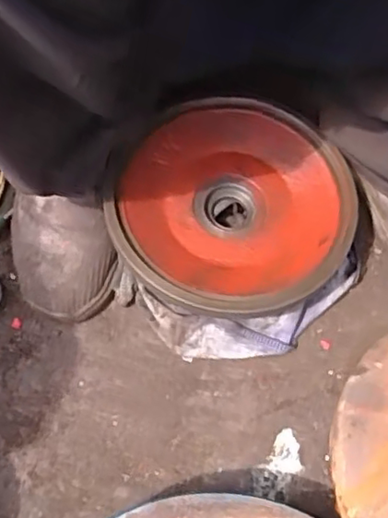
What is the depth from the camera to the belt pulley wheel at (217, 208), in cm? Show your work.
Opposite edges: (104, 206), (359, 206)
True size across the line of sight ≈ 21.5 cm
Size in the image = 359 − 104 = 255 px
Focal length ≈ 610 px
Distance from the camera = focal length × true size / size in the image = 610 × 21.5 / 255 = 51.4 cm
